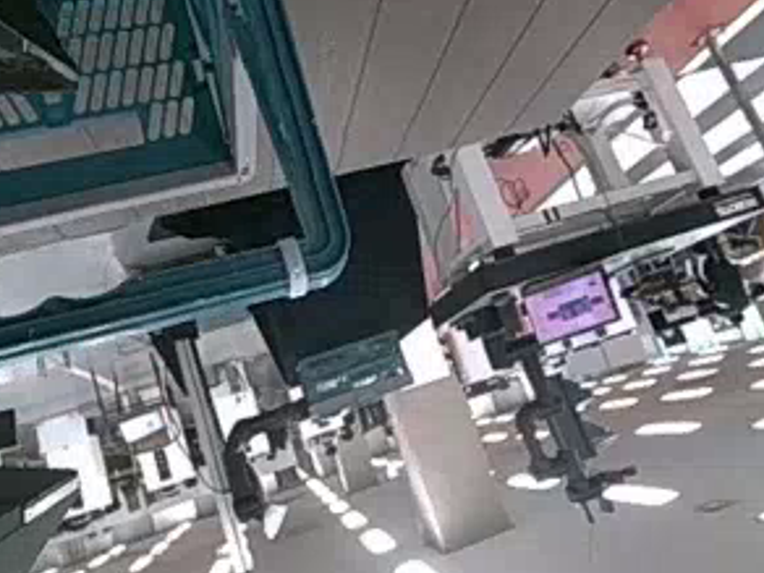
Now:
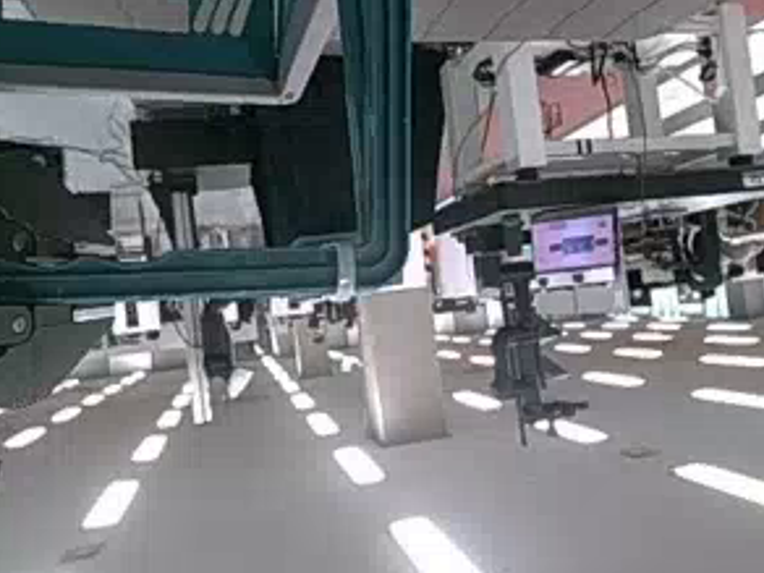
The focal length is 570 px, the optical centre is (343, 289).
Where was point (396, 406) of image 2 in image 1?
[449, 506]
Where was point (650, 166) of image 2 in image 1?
[623, 216]
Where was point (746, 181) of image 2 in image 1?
[720, 211]
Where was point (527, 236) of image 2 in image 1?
[523, 310]
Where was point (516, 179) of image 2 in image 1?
[495, 259]
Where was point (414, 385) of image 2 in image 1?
[464, 479]
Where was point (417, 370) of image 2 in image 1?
[463, 462]
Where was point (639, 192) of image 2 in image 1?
[620, 244]
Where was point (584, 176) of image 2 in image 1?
[561, 241]
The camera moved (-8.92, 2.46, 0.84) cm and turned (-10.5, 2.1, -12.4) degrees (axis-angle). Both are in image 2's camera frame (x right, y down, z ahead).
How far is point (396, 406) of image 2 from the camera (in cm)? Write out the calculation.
Match in image 1: (449, 506)
Lens distortion: small
Corrected for the turn = (449, 506) rotated by (10.5, -2.1, 12.4) degrees = (387, 407)
Shift in x = 387 - 396 = -9 px, too small to triangulate
Depth ~ 595.1 cm
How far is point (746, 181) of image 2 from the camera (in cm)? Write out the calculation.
Match in image 1: (720, 211)
Lens distortion: small
Corrected for the turn = (720, 211) rotated by (10.5, -2.1, 12.4) degrees = (720, 188)
Shift in x = 720 - 746 = -26 px
Pixels from centre = 720 - 343 = 377 px
Depth = (focal length * move right - pixels from centre * move ahead) / shift = (570 * (-8.92) - 377 * 0.84) / (-26) = (-5084.4 - 316.68) / (-26) = -5401.08 / (-26) = 207.7 cm
